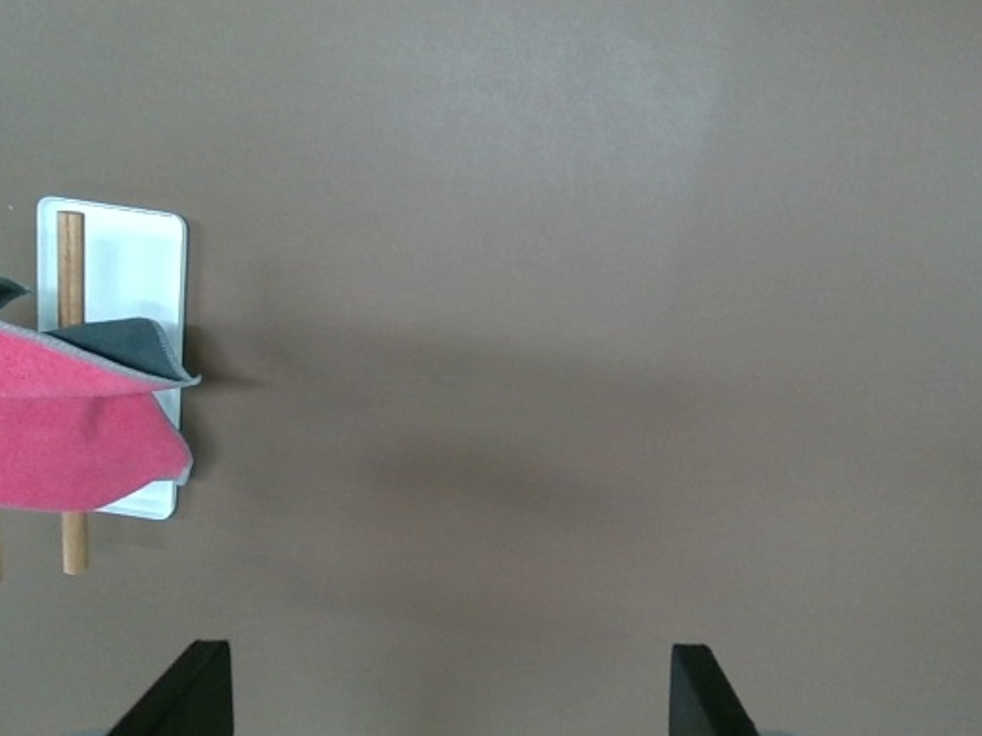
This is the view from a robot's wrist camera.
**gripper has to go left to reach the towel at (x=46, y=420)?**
Yes

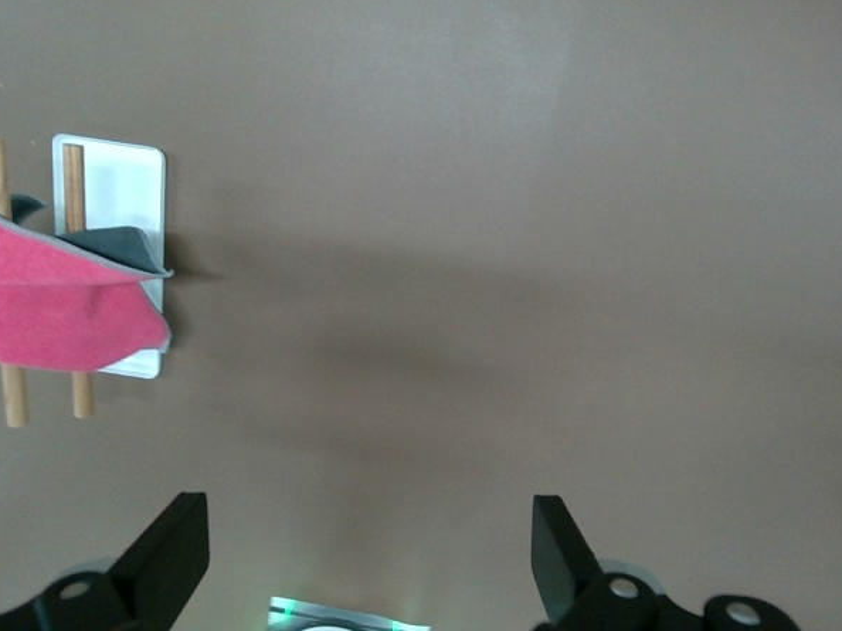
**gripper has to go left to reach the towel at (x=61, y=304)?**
Yes

